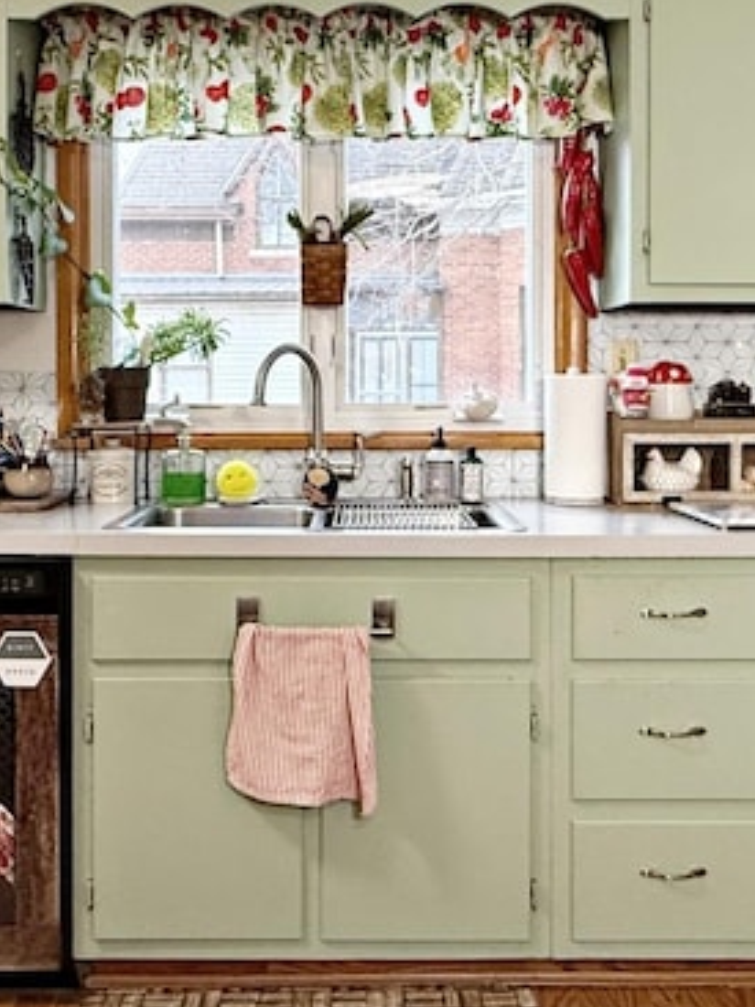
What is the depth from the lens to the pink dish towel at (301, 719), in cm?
274.4
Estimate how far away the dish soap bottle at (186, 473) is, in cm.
336.1
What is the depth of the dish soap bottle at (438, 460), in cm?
343.4
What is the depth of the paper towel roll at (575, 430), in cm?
340.2
